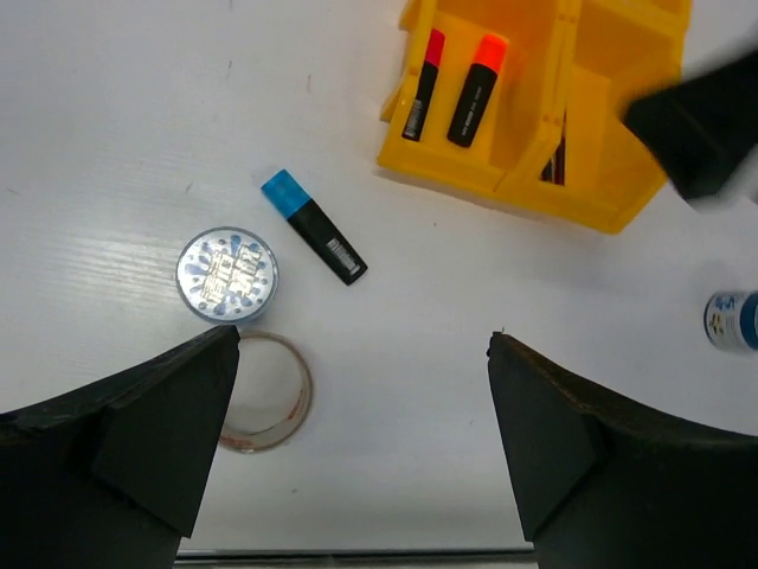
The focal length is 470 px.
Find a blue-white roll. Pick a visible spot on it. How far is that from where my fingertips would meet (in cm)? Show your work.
Where the fingertips would meet: pixel (360, 341), depth ≈ 14.9 cm
Blue-white roll: pixel (227, 275), depth ≈ 29.6 cm
Ahead = object depth - fingertip depth = 29.6 - 14.9 = 14.7 cm
Right of the fingertips ≈ -9.0 cm
Down from the fingertips ≈ -2.5 cm
Straight-line distance = √(ahead² + right² + down²) = √(14.7² + (-9.0)² + (-2.5)²) = 17.4 cm
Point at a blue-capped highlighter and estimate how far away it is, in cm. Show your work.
Location: (314, 225)
Edge pixels: (271, 178), (359, 277)
Span in pixels = √((359 - 271)² + (277 - 178)²) = 132 px
Real span ≈ 10.4 cm
Depth = focal length × real span / span in pixels = 470 × 10.4 / 132 = 37.0 cm
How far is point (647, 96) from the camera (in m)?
0.234
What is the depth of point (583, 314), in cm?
45.2
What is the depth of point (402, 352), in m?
0.398
